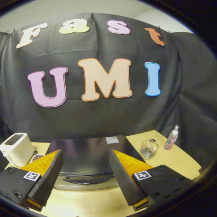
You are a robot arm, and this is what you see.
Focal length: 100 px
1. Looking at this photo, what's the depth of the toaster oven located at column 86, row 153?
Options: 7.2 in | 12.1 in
12.1 in
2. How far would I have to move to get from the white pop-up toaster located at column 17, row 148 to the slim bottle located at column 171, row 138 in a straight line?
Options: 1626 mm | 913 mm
913 mm
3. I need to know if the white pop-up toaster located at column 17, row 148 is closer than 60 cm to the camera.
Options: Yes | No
Yes
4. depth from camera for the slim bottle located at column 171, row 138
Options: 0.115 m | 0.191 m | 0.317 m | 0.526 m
0.526 m
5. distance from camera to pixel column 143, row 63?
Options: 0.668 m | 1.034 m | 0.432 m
0.668 m
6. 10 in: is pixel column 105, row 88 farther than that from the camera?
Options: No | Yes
Yes
